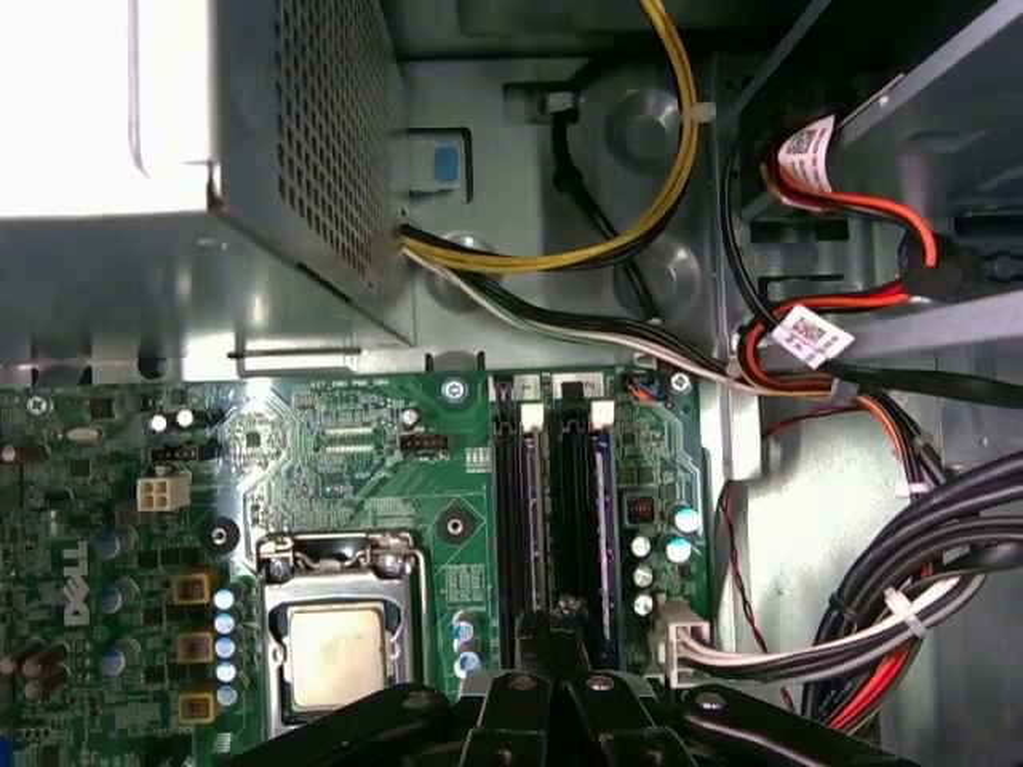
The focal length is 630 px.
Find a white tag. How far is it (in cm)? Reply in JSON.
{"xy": [808, 336], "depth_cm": 13.5}
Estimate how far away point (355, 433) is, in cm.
20.4
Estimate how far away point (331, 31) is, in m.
0.115
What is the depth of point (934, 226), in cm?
21.4
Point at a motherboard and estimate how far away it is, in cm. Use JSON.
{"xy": [235, 558], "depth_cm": 20.2}
